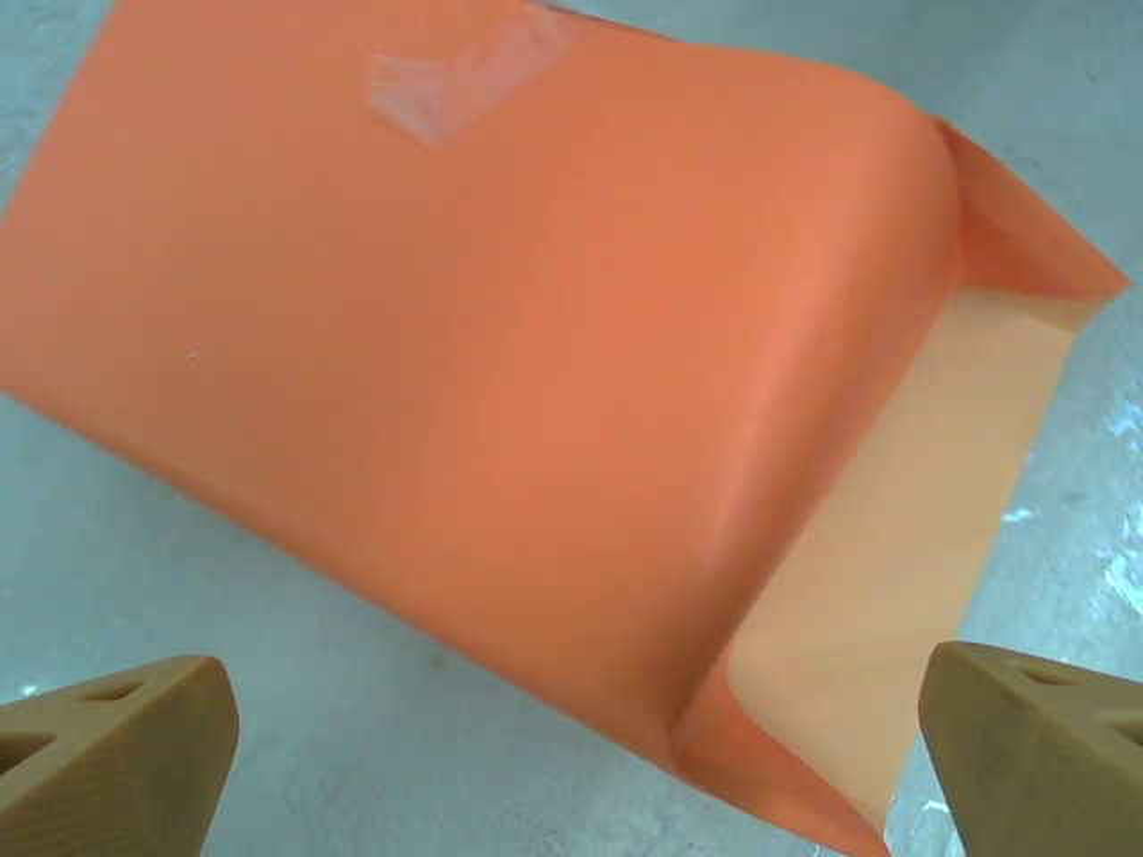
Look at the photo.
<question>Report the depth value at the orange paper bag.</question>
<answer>Close to 0.142 m.</answer>
